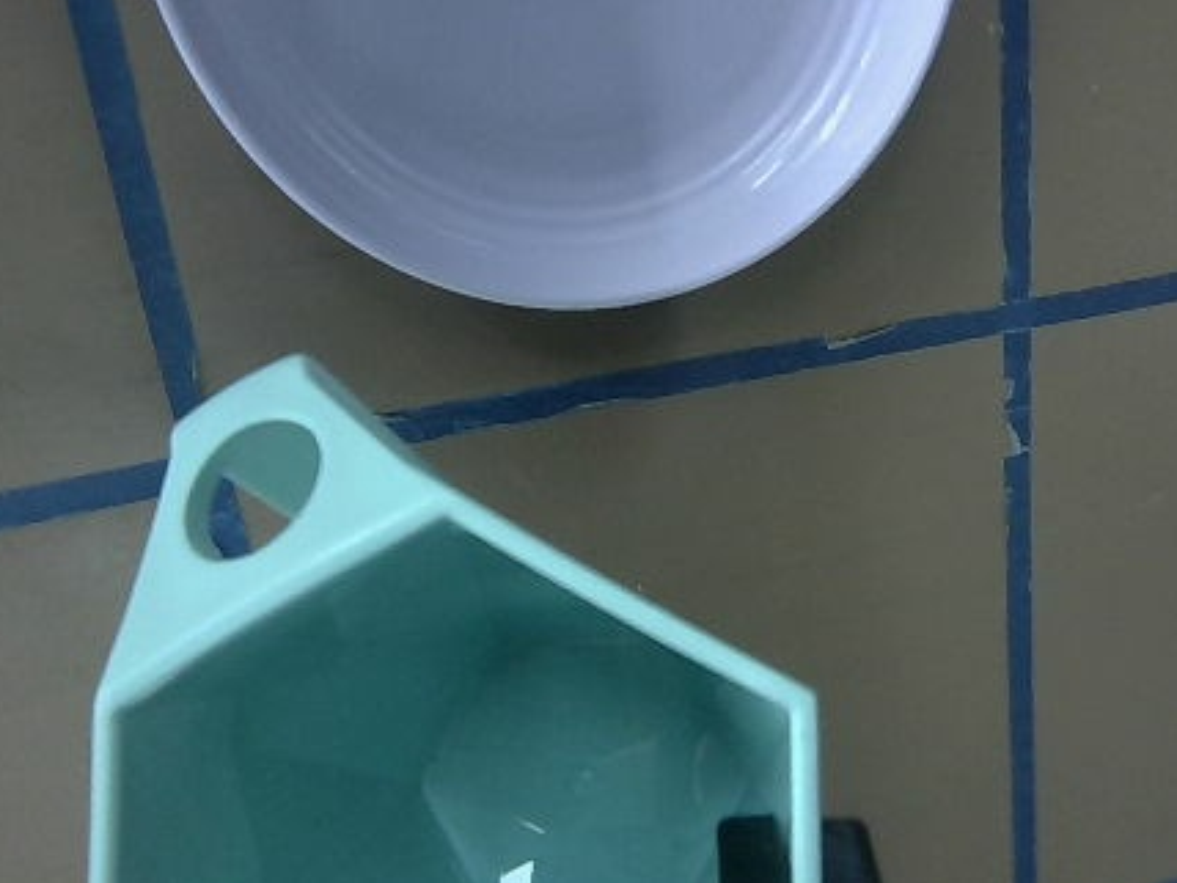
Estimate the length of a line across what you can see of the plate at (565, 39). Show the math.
True size ≈ 18.6 cm
Edges: (177, 42), (936, 42)
Apparent size = 936 - 177 = 759 px
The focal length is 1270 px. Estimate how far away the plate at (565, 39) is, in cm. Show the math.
Distance = focal length * true size / apparent size = 1270 * 18.6 / 759 = 31.1 cm
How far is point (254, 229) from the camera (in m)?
0.322
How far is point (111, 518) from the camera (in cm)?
33.4
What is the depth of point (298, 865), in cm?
18.1
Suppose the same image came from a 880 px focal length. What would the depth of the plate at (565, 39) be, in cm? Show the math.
Distance = focal length * true size / apparent size = 880 * 18.6 / 759 = 21.6 cm
